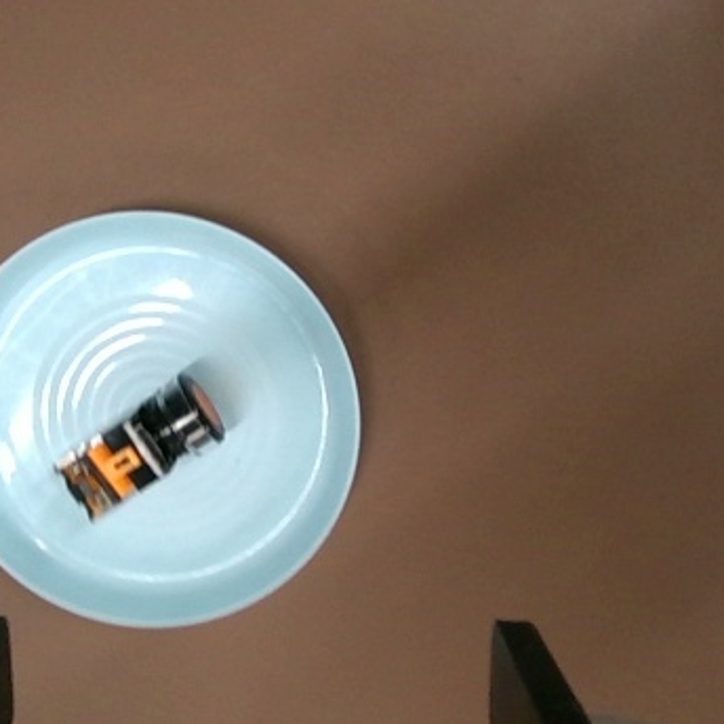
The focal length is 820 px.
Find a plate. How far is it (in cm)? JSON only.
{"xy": [116, 304], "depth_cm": 36.0}
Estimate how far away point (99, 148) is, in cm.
35.7
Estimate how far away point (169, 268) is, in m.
0.357
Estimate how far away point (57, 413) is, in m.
0.368
